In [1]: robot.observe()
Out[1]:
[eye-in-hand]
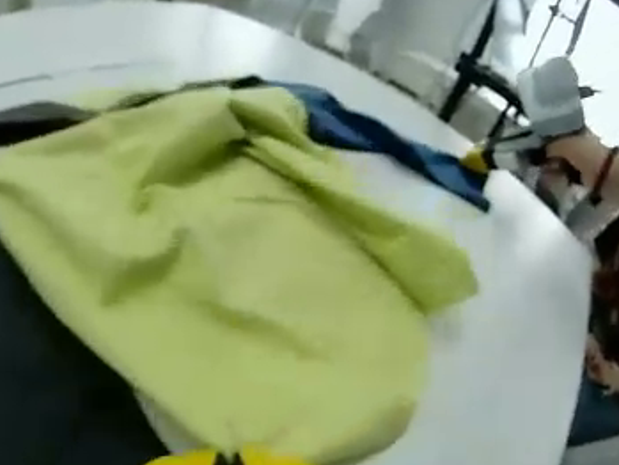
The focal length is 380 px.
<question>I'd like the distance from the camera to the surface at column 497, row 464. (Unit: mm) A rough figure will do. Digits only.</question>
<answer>164</answer>
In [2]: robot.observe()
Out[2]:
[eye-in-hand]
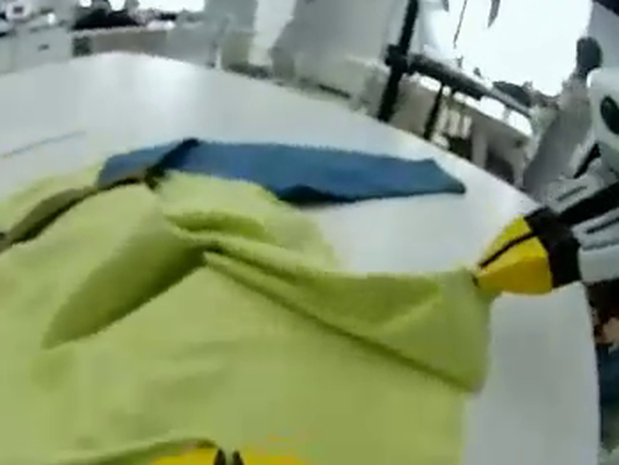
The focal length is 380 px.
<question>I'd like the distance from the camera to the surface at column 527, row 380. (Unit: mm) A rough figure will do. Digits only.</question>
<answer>209</answer>
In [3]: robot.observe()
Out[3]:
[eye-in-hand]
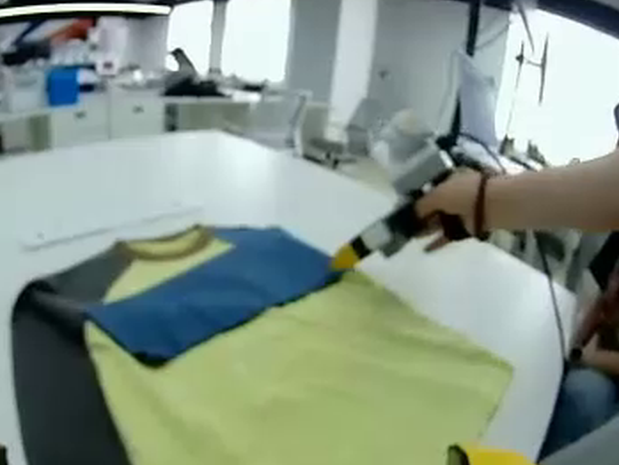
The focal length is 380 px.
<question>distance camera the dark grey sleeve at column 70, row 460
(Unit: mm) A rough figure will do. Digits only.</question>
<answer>176</answer>
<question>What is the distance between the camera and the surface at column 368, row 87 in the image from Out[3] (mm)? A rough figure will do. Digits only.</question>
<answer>4743</answer>
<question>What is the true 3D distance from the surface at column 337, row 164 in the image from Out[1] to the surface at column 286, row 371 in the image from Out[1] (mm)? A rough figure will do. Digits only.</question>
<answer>207</answer>
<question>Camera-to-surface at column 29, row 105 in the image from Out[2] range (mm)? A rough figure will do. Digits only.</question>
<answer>448</answer>
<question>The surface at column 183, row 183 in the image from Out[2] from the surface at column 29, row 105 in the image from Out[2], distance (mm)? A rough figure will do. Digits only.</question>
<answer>393</answer>
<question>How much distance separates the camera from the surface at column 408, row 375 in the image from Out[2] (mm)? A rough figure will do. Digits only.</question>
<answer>186</answer>
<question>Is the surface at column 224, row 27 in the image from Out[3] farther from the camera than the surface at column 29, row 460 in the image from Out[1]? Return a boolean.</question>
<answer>true</answer>
